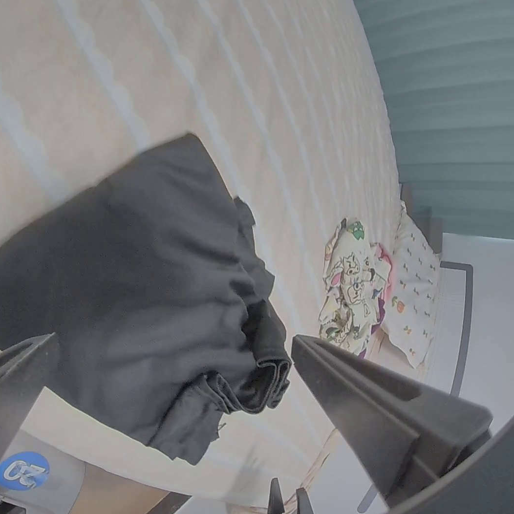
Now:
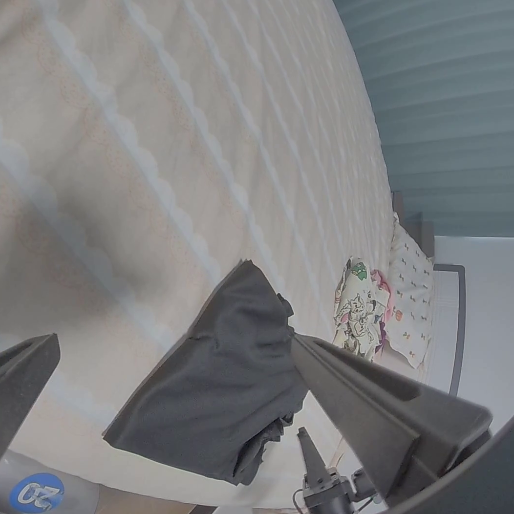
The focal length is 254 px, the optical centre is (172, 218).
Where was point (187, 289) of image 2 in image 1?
[96, 137]
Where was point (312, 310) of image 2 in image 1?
[294, 254]
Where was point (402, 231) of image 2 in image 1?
[409, 220]
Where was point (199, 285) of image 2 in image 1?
[113, 140]
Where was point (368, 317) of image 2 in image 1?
[365, 284]
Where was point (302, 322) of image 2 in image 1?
[277, 262]
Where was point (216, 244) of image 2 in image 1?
[144, 103]
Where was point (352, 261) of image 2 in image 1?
[347, 220]
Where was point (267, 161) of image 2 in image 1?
[228, 52]
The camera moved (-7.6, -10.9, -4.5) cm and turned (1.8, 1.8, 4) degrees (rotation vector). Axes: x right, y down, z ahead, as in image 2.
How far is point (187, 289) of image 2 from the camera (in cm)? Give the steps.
Match in image 1: (96, 137)
Lens distortion: small
With the camera's turn undone = (96, 137) rotated by (-1.8, -1.8, -4) degrees = (83, 151)
Parallax in y = 151 - 289 = -138 px
Pixels from centre = 151 - 218 = -67 px
Depth = (focal length × move down - pixels from centre × move ahead) / parallax = (254 × (-10.9) - (-67) × (-4.5)) / (-138) = (-2768.6 - 301.5) / (-138) = -3070.1 / (-138) = 22.2 cm
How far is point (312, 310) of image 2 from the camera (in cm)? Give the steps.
Match in image 1: (294, 254)
Lens distortion: too large to triangulate
Depth by eye ≈ 39.3 cm
